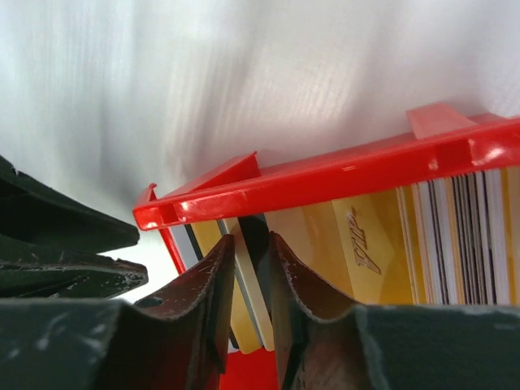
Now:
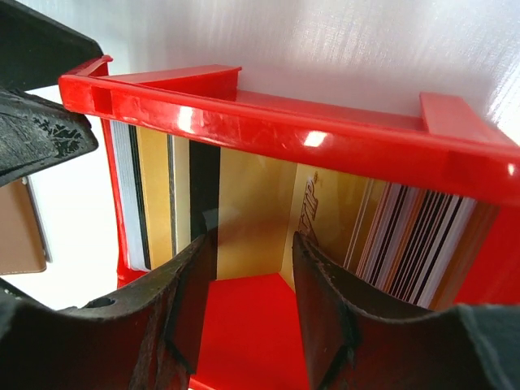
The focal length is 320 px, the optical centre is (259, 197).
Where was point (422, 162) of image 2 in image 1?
moved
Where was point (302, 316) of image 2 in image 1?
on the gripper
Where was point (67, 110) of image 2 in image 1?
moved
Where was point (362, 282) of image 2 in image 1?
on the gripper
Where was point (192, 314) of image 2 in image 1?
on the gripper
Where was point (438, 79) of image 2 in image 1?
hidden
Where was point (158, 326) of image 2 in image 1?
on the gripper
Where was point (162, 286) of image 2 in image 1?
on the gripper
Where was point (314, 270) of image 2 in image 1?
on the gripper
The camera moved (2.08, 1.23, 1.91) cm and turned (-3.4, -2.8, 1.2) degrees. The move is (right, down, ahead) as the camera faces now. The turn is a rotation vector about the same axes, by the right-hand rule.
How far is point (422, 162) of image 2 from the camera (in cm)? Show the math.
Same point in image 1: it moved, so can't triangulate
Estimated depth ≈ 6.4 cm
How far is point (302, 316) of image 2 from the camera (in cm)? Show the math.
Same point in image 1: it moves with the camera, so can't triangulate
Estimated depth ≈ 11.7 cm
